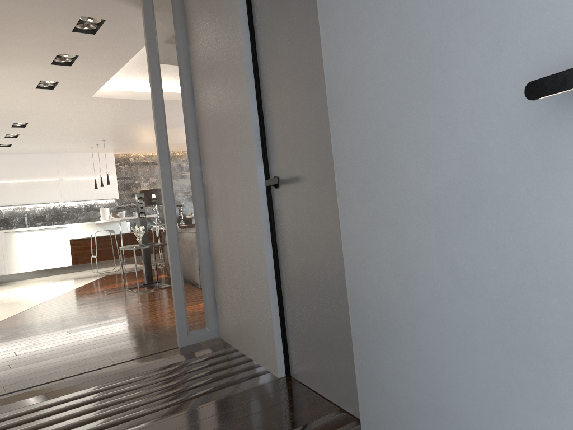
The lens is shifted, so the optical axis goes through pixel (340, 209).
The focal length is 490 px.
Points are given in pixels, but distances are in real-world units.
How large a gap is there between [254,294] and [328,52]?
1631mm

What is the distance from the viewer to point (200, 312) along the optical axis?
3347 millimetres

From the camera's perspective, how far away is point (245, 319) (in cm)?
283

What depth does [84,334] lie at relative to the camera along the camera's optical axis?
395cm

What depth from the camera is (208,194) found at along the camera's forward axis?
329 centimetres

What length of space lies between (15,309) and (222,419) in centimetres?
493

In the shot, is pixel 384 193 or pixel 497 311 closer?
pixel 497 311

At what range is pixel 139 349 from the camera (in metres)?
3.29

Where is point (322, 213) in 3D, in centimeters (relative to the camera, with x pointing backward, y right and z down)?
(-199, -8, 1)

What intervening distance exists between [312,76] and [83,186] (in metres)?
10.2

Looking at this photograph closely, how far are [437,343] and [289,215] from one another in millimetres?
1326

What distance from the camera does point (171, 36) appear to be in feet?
10.9

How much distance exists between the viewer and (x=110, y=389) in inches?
100

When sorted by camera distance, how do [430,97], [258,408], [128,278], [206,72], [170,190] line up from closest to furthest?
[430,97] < [258,408] < [206,72] < [170,190] < [128,278]

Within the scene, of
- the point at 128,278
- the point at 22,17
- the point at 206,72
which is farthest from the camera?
the point at 128,278

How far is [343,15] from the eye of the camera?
1.26m

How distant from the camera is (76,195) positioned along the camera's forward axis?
1051cm

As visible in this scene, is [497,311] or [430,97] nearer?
[497,311]

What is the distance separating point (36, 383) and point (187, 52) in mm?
2248

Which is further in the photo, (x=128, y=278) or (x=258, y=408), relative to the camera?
(x=128, y=278)

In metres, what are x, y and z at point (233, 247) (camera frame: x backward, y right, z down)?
(-2.92, -0.64, 0.22)

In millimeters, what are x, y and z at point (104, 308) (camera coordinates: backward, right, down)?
(-5162, -2473, 1028)

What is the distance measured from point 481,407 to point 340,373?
1091 mm
